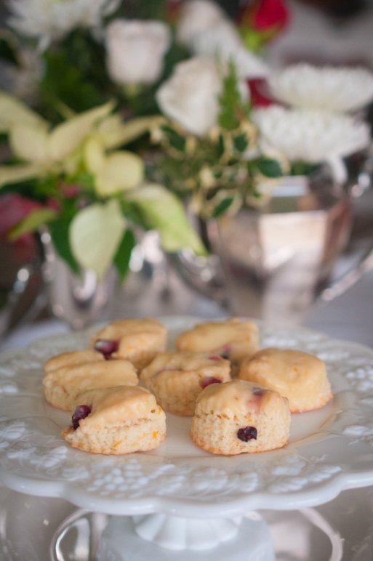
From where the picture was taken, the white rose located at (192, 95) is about 78.8 cm away.
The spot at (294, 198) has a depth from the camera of 82.9 cm.
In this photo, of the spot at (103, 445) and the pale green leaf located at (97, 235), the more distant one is the pale green leaf located at (97, 235).
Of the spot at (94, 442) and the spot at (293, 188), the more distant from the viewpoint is the spot at (293, 188).
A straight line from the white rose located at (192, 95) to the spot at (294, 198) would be 12.1 cm long.
